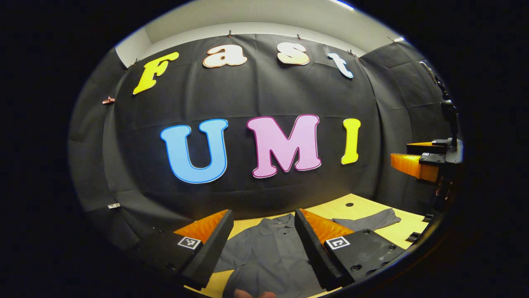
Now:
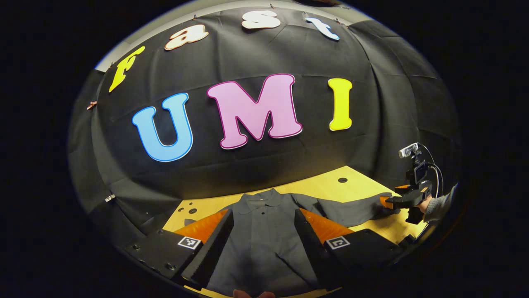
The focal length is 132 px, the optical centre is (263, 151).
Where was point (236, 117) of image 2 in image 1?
[270, 151]
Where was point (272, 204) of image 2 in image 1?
[291, 226]
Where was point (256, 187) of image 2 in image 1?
[274, 212]
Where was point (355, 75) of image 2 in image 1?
[363, 113]
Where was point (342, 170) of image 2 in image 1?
[349, 197]
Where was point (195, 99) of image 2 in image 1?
[233, 128]
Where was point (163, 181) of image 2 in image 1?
[180, 201]
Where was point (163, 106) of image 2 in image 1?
[200, 128]
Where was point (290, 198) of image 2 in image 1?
hidden
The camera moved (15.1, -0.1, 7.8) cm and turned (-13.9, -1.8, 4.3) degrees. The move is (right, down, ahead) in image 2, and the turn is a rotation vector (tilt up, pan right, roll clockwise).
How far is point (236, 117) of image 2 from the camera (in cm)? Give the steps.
In image 1: (270, 151)
Lens distortion: too large to triangulate
Depth ≈ 50.3 cm
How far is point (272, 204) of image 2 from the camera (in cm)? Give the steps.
In image 1: (291, 226)
Lens distortion: too large to triangulate
Depth ≈ 57.2 cm
